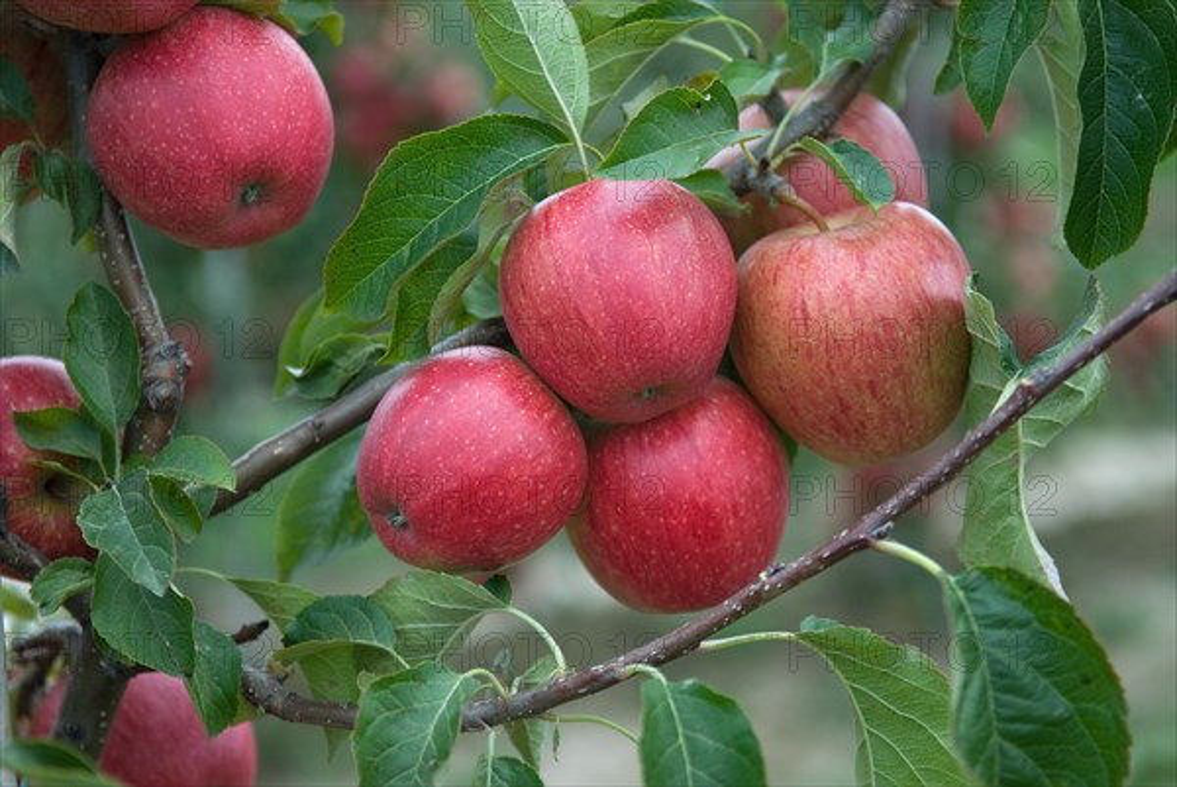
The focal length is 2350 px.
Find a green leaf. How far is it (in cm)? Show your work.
Location: (1017, 448)
Endpoints: (997, 562), (1091, 283)
Apparent size = sqrt((1091 - 997)^2 + (562 - 283)^2) = 294 px
Physical size: about 8.6 cm
Distance = focal length * physical size / apparent size = 2350 * 8.6 / 294 = 68.7 cm
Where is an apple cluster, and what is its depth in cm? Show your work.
Location: (664, 389)
Endpoints: (369, 519), (958, 248)
Apparent size = sqrt((958 - 369)^2 + (519 - 248)^2) = 648 px
Physical size: about 19.9 cm
Distance = focal length * physical size / apparent size = 2350 * 19.9 / 648 = 72.2 cm
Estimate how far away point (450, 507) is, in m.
0.703
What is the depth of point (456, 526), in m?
0.706
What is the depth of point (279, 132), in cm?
73.3
